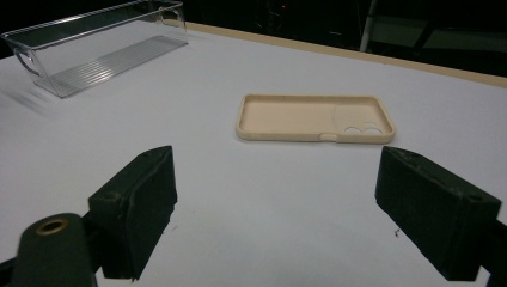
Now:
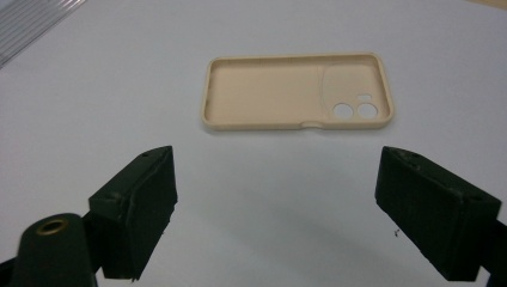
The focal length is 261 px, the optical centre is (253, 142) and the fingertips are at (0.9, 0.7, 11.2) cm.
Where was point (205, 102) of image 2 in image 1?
[239, 121]
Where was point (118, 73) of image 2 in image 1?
[168, 102]
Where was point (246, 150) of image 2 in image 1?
[273, 153]
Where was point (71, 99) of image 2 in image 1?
[125, 116]
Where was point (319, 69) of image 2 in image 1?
[331, 106]
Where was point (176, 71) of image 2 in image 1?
[215, 102]
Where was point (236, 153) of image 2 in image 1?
[263, 155]
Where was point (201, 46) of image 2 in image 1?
[237, 88]
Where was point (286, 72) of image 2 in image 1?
[305, 106]
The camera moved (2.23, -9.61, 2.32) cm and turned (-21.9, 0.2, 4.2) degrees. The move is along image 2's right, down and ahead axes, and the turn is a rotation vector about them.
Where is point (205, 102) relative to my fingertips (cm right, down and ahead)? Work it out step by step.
Same point in image 1: (239, 121)
Lens distortion: small
Corrected for the turn = (239, 121) rotated by (21.9, -0.2, -4.2) degrees = (231, 13)
Disparity in y = 13 − 102 = -89 px
Pixels from centre = 13 − 142 = -129 px
Depth = (focal length × move down − pixels from centre × move ahead) ÷ disparity = (261 × (-9.61) − (-129) × 2.32) ÷ (-89) = (-2508.21 − (-299.28)) ÷ (-89) = -2208.93 ÷ (-89) = 24.8 cm
Right of the camera = (x − centre x) × depth ÷ focal length = (205 − 253) × 24.8 ÷ 261 = -4.6 cm
Down from the camera = (y − centre y) × depth ÷ focal length = (102 − 142) × 24.8 ÷ 261 = -3.8 cm
From the fingertips = (right, down, depth) − fingertips = (-4.6, -3.8, 24.8) − (0.9, 0.7, 11.2) = (-5.5, -4.5, 13.6) cm
Would closing now pinch that exact spot? no
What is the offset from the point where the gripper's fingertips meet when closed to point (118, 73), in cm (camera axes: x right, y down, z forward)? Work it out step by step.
Same point in image 1: (168, 102)
Lens distortion: small
Corrected for the turn = (168, 102) rotated by (21.9, -0.2, -4.2) degrees = (148, -5)
Disparity in y = -5 − 73 = -78 px
Pixels from centre = -5 − 142 = -147 px
Depth = (focal length × move down − pixels from centre × move ahead) ÷ disparity = (261 × (-9.61) − (-147) × 2.32) ÷ (-78) = (-2508.21 − (-341.04)) ÷ (-78) = -2167.17 ÷ (-78) = 27.8 cm
Right of the camera ≈ -14.4 cm
Down from the camera ≈ -7.5 cm
From the fingertips = (right, down, depth) − fingertips = (-14.4, -7.5, 27.8) − (0.9, 0.7, 11.2) = (-15.3, -8.2, 16.6) cm
Would closing now pinch that exact spot? no
